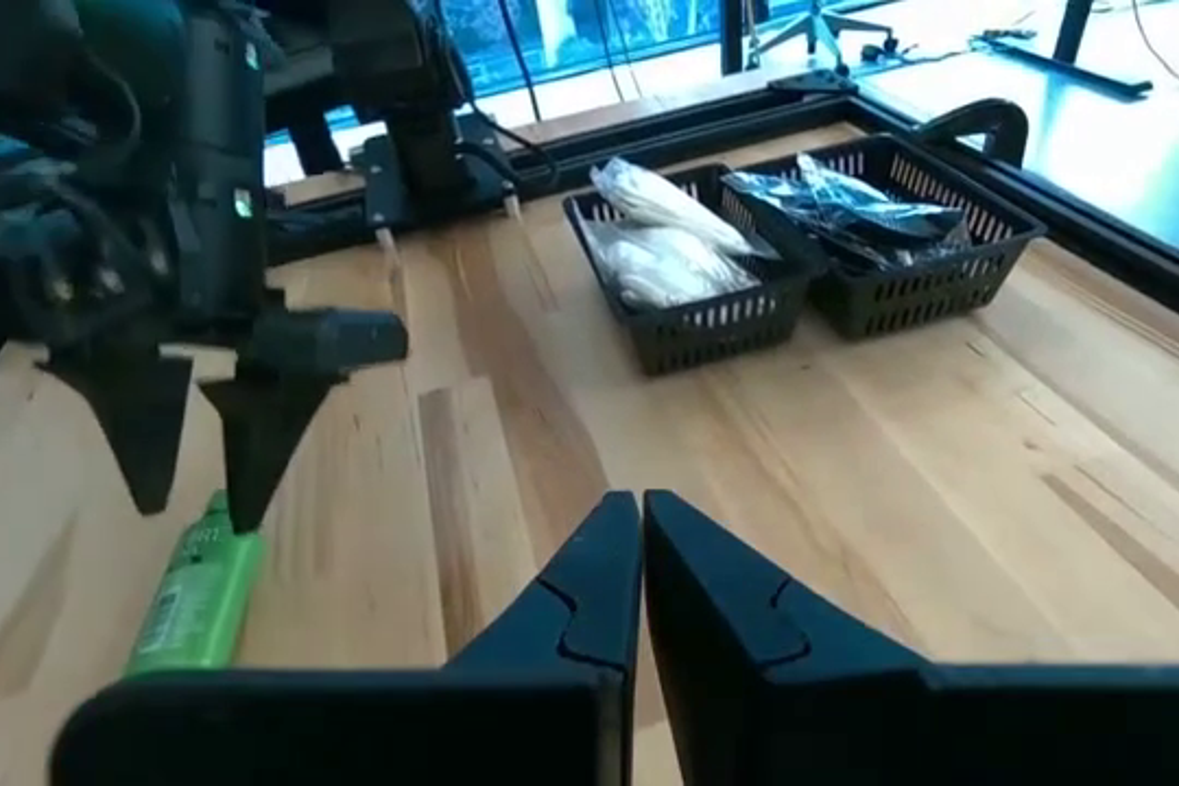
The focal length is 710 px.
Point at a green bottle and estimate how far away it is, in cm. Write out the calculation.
Pixel: (186, 640)
Edges: (162, 578), (243, 612)
Size in pixels = √((243 − 162)² + (612 − 578)²) = 88 px
Real size ≈ 3.7 cm
Depth = focal length × real size ÷ size in pixels = 710 × 3.7 ÷ 88 = 29.9 cm
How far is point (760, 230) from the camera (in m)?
0.424
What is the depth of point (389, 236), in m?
0.573
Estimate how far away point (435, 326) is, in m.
0.475
